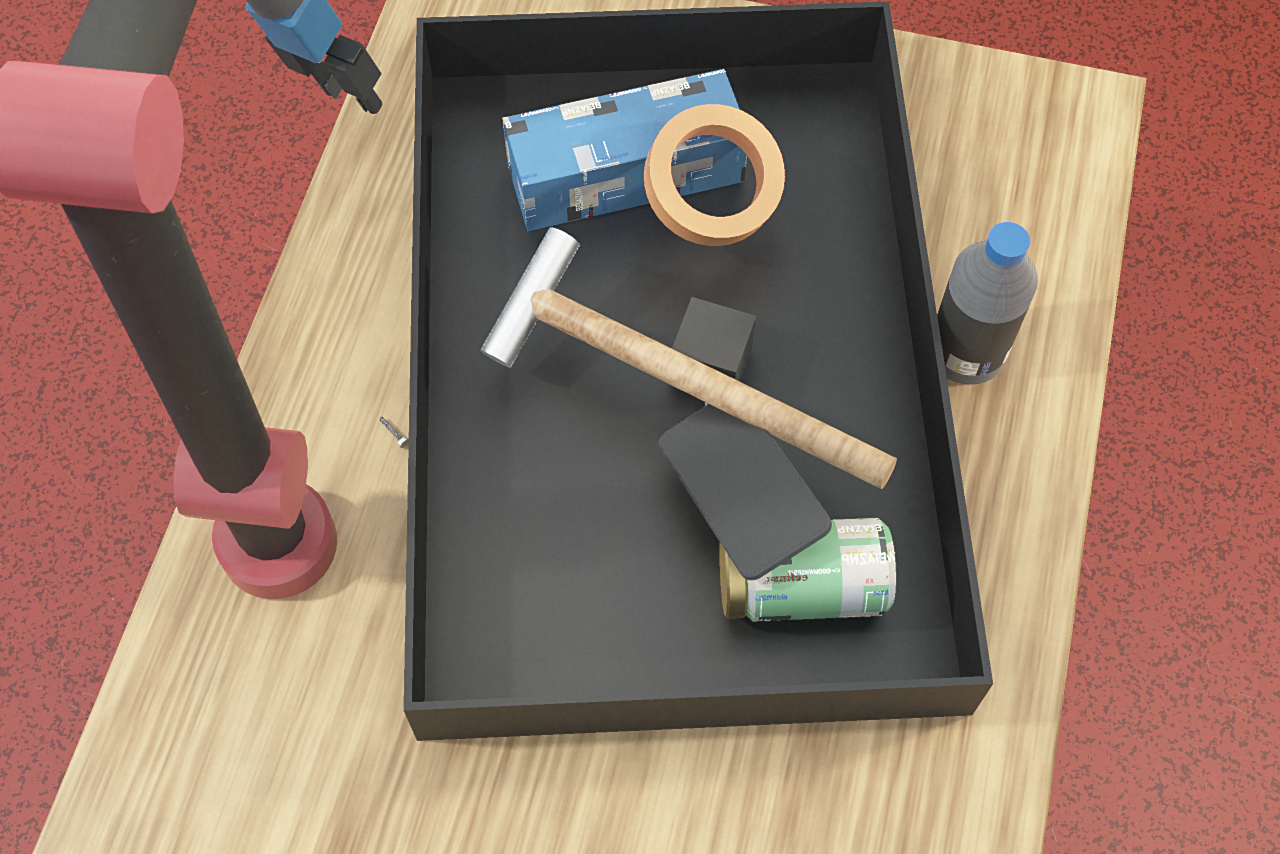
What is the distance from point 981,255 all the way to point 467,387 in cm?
41.0

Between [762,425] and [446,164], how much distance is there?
0.392 m

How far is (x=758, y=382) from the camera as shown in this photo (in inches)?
49.96

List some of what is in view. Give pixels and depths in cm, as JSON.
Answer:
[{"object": "box", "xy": [613, 150], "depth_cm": 128.8}]

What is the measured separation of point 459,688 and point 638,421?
253mm

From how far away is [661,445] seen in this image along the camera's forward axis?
3.916 feet

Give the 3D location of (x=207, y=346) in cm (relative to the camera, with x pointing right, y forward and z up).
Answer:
(-24.9, 91.9, 4.6)

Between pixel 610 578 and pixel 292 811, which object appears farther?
pixel 610 578

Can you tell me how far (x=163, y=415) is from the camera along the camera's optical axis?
222.8cm

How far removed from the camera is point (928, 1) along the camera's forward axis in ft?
8.428

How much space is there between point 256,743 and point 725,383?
0.426 m

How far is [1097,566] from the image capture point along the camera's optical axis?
6.994 ft

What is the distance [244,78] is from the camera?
249.3 centimetres

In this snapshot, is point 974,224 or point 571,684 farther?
point 974,224

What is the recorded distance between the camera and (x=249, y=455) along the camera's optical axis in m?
1.032

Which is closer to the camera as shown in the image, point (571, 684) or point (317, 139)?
point (571, 684)

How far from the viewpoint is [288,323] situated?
1295mm

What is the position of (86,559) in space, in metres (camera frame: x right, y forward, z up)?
(-0.740, 2.130, -0.177)
